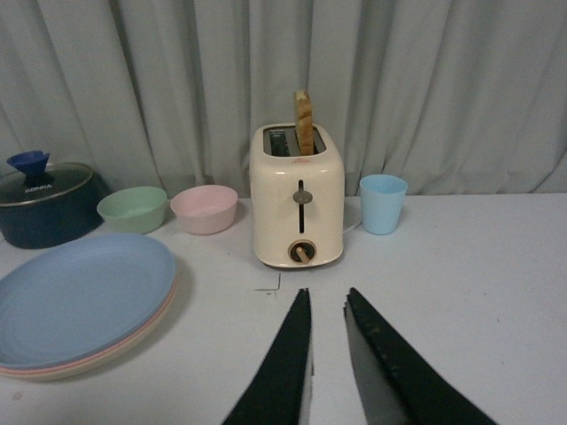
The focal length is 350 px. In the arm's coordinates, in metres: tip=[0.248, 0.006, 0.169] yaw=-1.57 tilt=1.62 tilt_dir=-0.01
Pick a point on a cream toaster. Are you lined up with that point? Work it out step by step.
Cream toaster: at (296, 189)
Spot straight below the gripper: (311, 295)
Gap right in the picture ~ 0.004 m
Gap up in the picture ~ 0.331 m
Picture right, in the arm's axes = (cos(yaw), sin(yaw)) = (cos(-1.57), sin(-1.57)) = (0.001, -1.000)
Picture up, in the arm's axes = (-sin(yaw), cos(yaw)) = (1.000, 0.001)
Move = gap right * picture right + gap up * picture up = 0.004 * (0.001, -1.000) + 0.331 * (1.000, 0.001) = (0.331, -0.004) m
New position = tip + move = (0.248, 0.006) + (0.331, -0.004) = (0.579, 0.002) m
Distance to move = sqrt(0.331**2 + (-0.004)**2) = 0.331 m
Lined up (within 0.02 m)? 0.331 >= 0.02, so no
